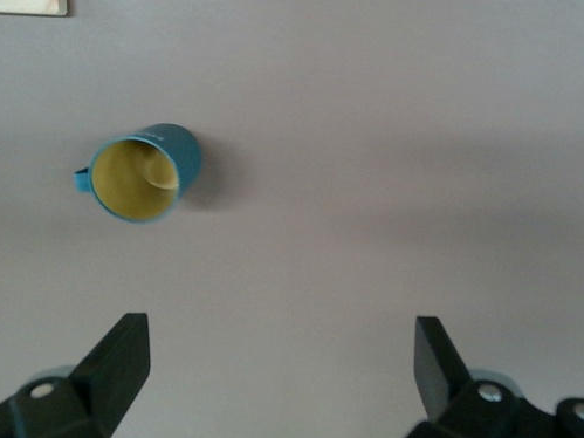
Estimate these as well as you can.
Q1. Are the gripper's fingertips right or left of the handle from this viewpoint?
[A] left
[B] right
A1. [B] right

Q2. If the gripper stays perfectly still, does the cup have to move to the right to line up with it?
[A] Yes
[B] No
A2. [A] Yes

